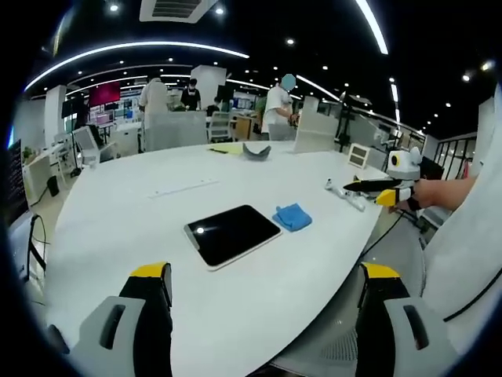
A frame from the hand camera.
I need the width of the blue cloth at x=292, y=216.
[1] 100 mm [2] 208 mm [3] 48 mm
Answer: 1
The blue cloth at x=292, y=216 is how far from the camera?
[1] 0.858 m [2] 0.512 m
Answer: 2
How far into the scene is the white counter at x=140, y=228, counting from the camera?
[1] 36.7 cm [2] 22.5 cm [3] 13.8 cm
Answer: 1
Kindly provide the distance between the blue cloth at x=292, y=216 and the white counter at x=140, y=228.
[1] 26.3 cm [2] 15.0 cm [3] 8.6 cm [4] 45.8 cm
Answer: 4
